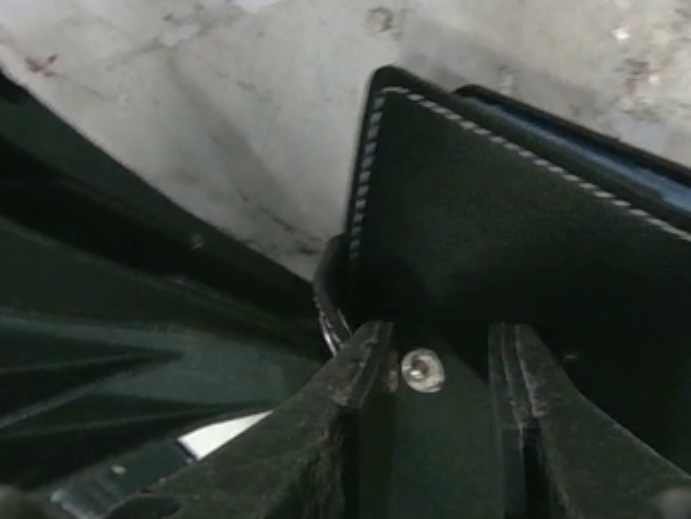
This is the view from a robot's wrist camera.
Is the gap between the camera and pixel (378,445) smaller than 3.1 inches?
No.
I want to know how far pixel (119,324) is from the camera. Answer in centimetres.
It's roughly 15.1 centimetres from the lens.
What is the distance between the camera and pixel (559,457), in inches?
Depth: 3.4 inches.
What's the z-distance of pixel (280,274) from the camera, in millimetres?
It's about 182 millimetres away.
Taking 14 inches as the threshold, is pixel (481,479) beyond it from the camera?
No.
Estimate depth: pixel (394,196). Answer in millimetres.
Looks like 154 millimetres.
